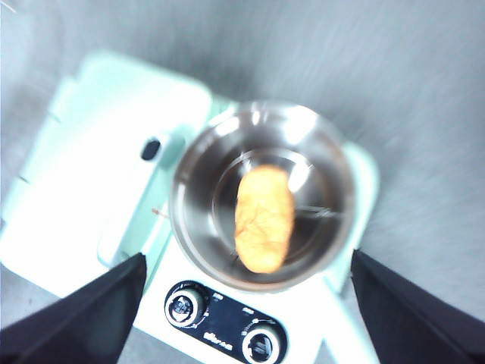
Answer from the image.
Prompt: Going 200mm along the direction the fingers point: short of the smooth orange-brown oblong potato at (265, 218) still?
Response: no

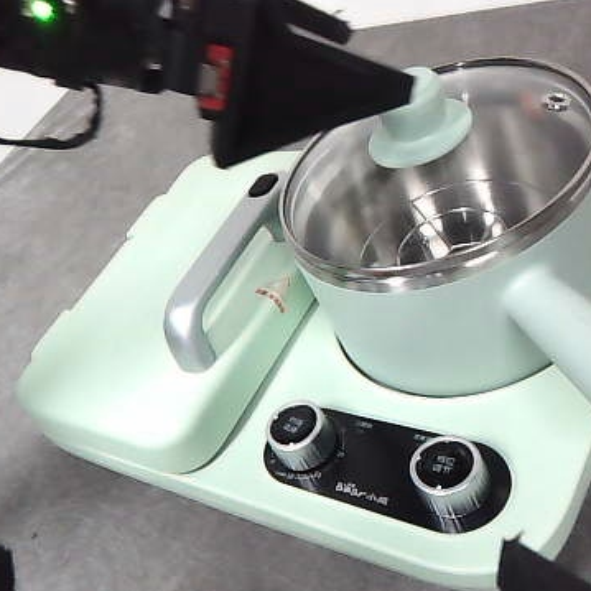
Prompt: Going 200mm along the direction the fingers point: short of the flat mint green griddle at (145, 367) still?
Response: yes

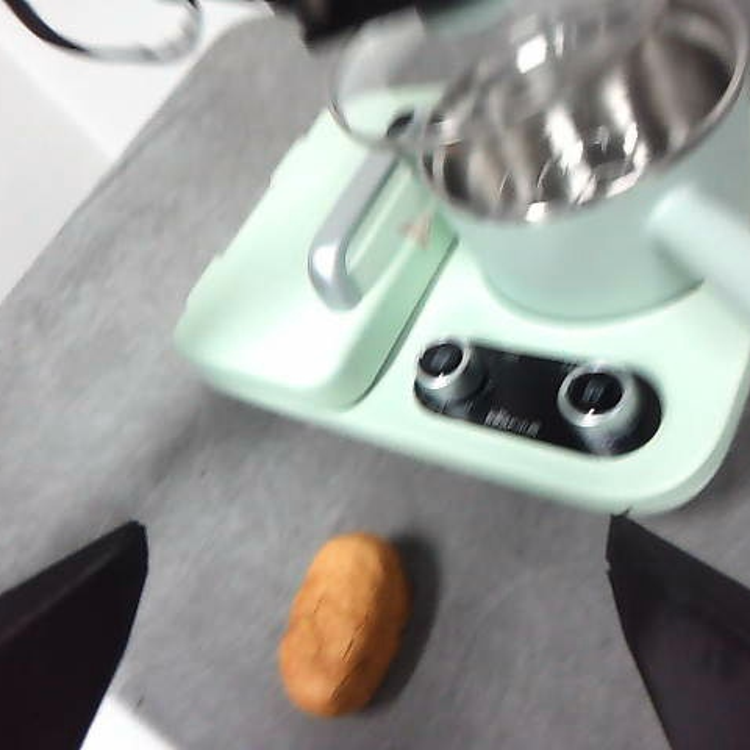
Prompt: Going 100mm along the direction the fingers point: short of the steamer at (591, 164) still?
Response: yes

